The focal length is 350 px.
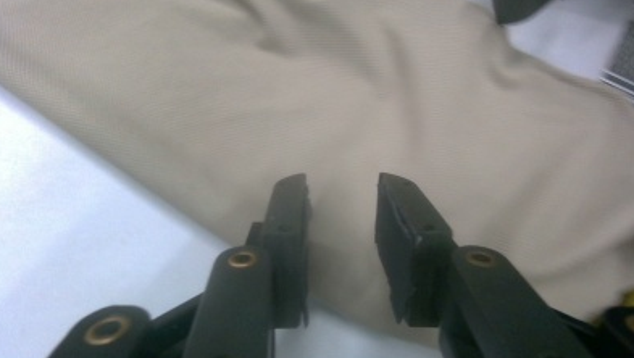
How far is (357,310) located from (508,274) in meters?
0.04

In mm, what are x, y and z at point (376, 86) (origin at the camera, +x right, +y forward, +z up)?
(23, 134, 35)

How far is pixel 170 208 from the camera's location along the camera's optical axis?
0.352 ft

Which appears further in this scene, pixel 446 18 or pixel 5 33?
pixel 446 18

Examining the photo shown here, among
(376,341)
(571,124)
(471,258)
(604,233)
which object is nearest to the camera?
(471,258)

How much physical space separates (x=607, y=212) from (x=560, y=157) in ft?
0.08

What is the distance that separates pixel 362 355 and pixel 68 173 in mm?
117

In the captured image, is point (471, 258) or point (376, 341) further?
point (376, 341)

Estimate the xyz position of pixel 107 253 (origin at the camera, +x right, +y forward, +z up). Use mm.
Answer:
(-69, 113, -25)

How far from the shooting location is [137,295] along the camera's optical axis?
0.355 ft

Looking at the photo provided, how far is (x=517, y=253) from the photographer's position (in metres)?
0.11

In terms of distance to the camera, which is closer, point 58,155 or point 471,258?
point 471,258

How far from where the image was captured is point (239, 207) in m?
0.10

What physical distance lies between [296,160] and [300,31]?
2.33 inches

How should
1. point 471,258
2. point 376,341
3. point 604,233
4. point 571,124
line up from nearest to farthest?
point 471,258, point 376,341, point 604,233, point 571,124

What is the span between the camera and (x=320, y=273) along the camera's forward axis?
0.10 meters

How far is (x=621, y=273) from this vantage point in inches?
4.20

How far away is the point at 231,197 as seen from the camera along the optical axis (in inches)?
4.03

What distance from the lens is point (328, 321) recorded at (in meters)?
0.09

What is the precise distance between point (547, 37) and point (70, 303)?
218 mm

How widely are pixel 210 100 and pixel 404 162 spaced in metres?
0.07

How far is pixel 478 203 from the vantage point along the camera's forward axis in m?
0.11

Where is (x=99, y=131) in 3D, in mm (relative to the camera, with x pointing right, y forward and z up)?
(-68, 107, 15)
